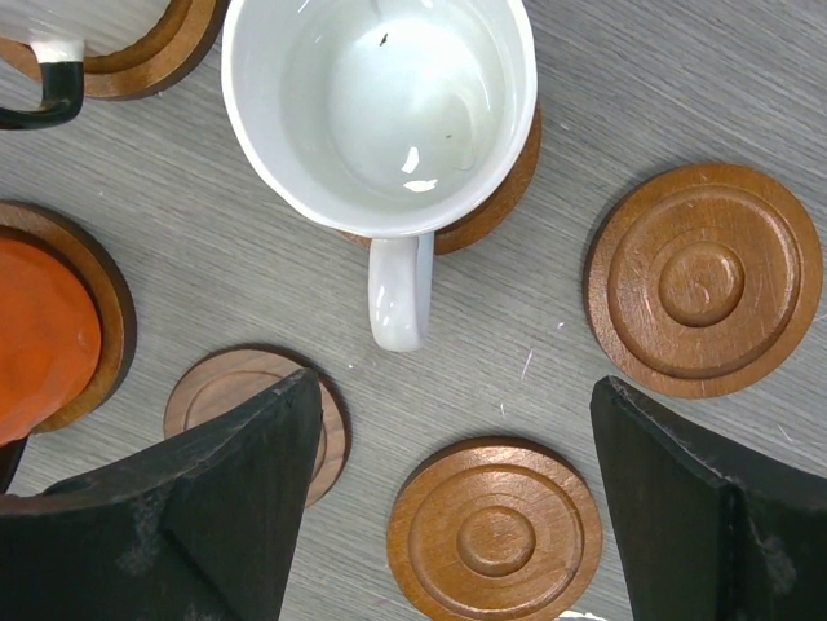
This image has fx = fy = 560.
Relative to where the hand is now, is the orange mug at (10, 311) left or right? left
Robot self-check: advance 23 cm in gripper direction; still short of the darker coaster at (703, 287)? nope
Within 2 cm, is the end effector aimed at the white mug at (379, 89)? nope
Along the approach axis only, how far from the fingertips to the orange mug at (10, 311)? roughly 5 cm
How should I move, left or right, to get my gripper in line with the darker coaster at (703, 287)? right
